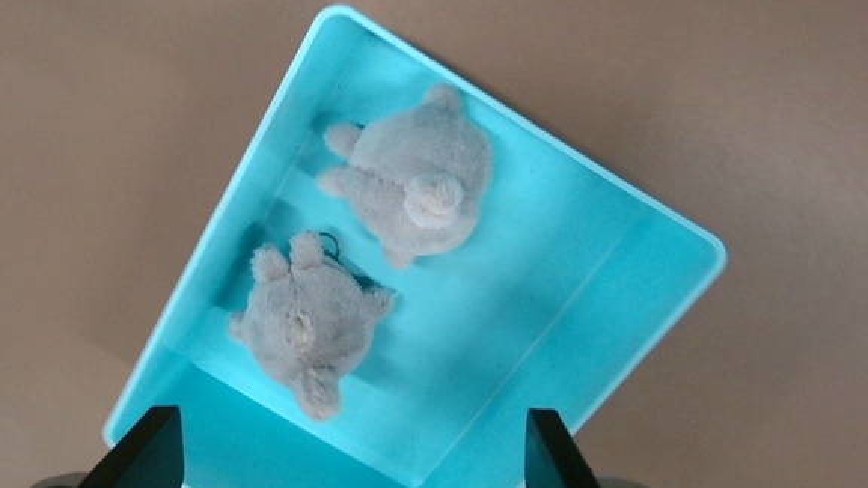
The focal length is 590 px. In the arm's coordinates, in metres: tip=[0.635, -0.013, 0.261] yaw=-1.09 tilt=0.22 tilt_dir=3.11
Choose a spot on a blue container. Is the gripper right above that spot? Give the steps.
Blue container: at (574, 271)
Going straight down, the gripper lands at: (407, 239)
Offset right in the image ≈ 0.112 m
Offset up in the image ≈ -0.045 m
Image right, in the arm's axes = (cos(yaw), sin(yaw)) = (cos(-1.09), sin(-1.09)) = (0.462, -0.887)
Image up, in the arm's axes = (-sin(yaw), cos(yaw)) = (0.887, 0.462)
Move = offset right × image right + offset up × image up = 0.112 × (0.462, -0.887) + (-0.045) × (0.887, 0.462) = (0.012, -0.120) m
Goal = tip + move = (0.635, -0.013) + (0.012, -0.120) = (0.647, -0.133) m
Distance to move = √(0.012² + (-0.120)²) = 0.121 m
Lined up (within 0.02 m)? 0.121 ≥ 0.02, so no
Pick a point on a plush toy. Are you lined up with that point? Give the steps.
Plush toy: at (413, 178)
Going straight down, the gripper lands at: (407, 239)
Offset right in the image ≈ 0.006 m
Offset up in the image ≈ 0.041 m
Image right, in the arm's axes = (cos(yaw), sin(yaw)) = (cos(-1.09), sin(-1.09)) = (0.462, -0.887)
Image up, in the arm's axes = (-sin(yaw), cos(yaw)) = (0.887, 0.462)
Move = offset right × image right + offset up × image up = 0.006 × (0.462, -0.887) + 0.041 × (0.887, 0.462) = (0.039, 0.014) m
Goal = tip + move = (0.635, -0.013) + (0.039, 0.014) = (0.674, 0.001) m
Distance to move = √(0.039² + 0.014²) = 0.041 m
Lined up (within 0.02 m)? 0.041 ≥ 0.02, so no
